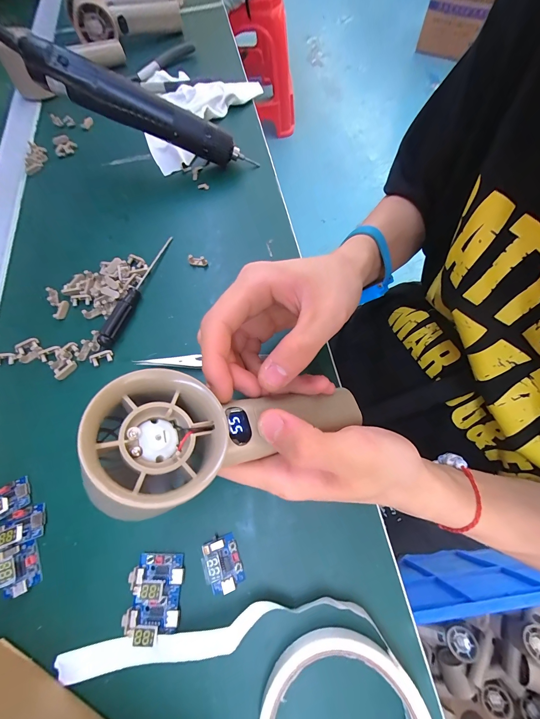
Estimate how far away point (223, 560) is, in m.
0.191
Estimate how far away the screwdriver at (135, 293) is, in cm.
27.7
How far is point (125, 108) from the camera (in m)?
0.300
